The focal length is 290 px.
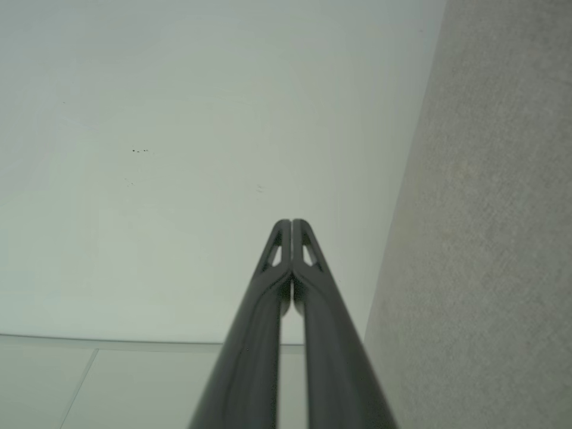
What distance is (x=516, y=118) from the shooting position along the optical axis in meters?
0.17

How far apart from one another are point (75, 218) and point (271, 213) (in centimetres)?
50.5

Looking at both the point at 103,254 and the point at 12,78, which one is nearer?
the point at 12,78

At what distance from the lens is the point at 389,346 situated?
16.38 inches

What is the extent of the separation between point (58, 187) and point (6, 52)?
293 mm

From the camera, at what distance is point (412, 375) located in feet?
1.10

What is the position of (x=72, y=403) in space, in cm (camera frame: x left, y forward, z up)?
(55.7, 73.7, -49.6)

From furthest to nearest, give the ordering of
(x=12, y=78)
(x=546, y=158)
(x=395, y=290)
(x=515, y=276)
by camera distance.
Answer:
(x=12, y=78), (x=395, y=290), (x=515, y=276), (x=546, y=158)

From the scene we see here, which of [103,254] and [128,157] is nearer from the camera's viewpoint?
[128,157]

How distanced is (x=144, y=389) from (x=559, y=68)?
1.01 m

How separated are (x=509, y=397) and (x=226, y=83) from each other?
55.8 cm

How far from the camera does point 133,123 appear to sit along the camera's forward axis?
581mm

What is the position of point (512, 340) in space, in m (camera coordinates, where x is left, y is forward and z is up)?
(-0.145, 0.180, -0.081)

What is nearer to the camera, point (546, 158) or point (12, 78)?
point (546, 158)

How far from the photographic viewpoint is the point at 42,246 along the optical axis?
79.3 cm

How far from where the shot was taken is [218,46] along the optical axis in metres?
0.49

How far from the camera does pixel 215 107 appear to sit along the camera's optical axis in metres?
0.55

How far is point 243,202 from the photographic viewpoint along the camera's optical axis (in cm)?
67.7

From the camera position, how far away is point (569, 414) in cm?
14.0

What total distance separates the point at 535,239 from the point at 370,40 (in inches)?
17.04

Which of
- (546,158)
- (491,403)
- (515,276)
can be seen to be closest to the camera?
(546,158)

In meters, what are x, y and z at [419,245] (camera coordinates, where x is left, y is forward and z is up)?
(-0.147, 0.320, -0.034)

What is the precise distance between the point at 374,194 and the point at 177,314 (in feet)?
2.39
